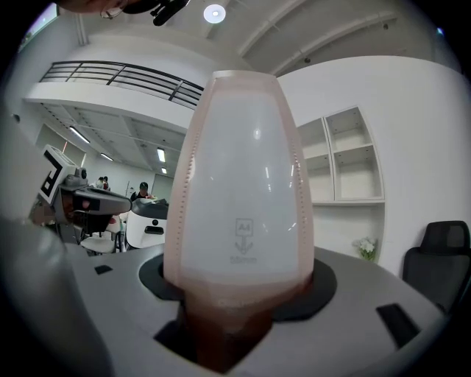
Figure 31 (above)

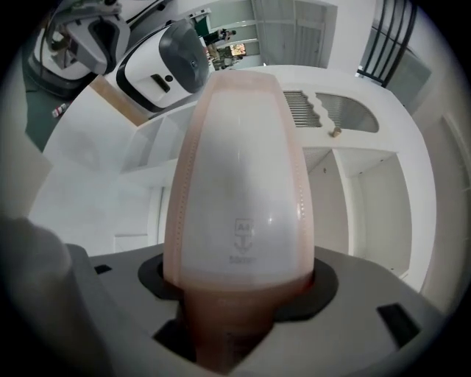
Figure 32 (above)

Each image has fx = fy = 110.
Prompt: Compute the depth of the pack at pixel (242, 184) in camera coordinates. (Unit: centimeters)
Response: approximately 7.8 cm

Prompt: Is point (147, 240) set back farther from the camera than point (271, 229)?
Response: yes

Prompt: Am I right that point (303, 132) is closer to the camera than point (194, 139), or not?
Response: no

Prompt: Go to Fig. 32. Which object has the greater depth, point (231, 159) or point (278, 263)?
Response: point (231, 159)

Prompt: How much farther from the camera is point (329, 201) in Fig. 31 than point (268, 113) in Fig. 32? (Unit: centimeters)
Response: 41.4 cm

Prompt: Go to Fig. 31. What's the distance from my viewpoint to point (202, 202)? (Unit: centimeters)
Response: approximately 6.7 cm

